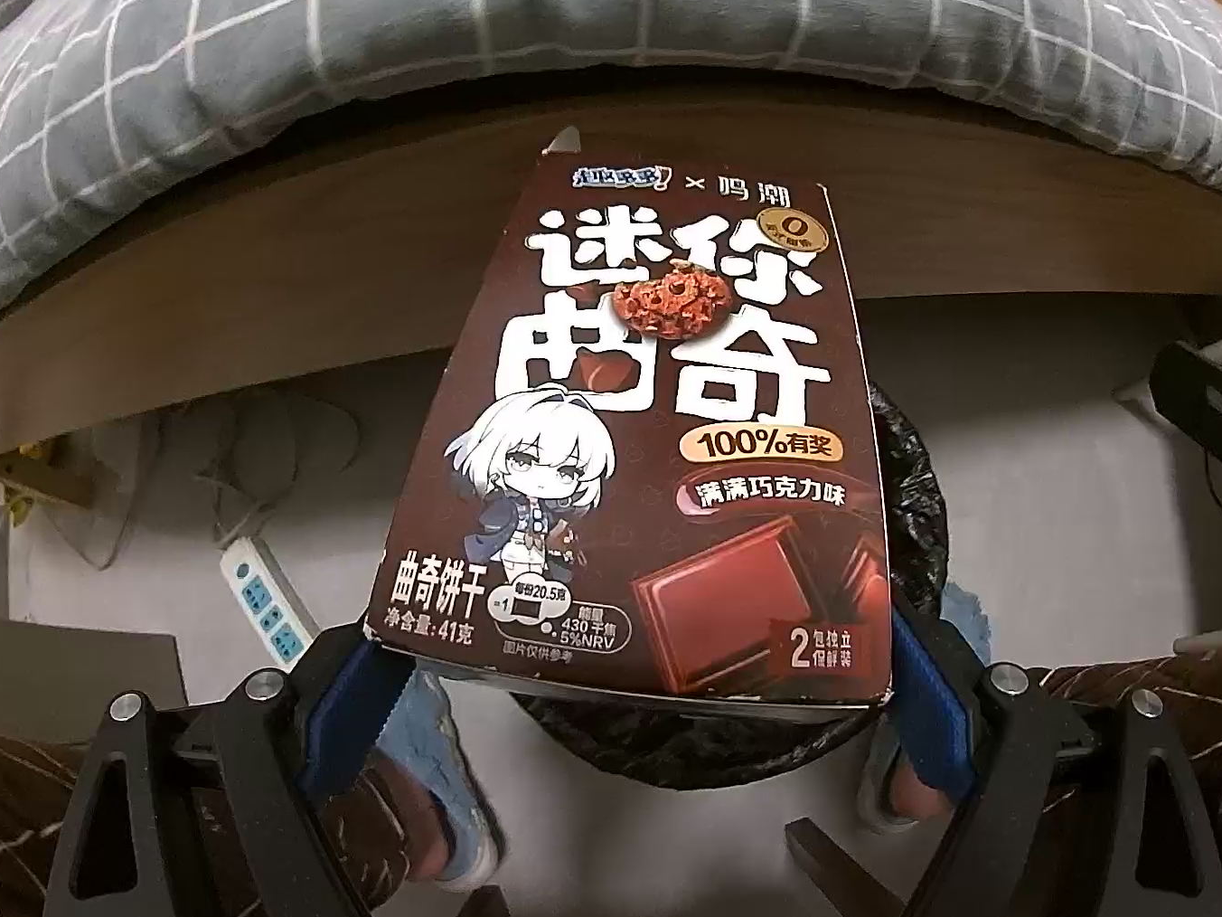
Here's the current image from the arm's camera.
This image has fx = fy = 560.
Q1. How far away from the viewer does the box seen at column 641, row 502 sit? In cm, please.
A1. 9.6

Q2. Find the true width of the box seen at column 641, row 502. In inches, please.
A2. 3.5

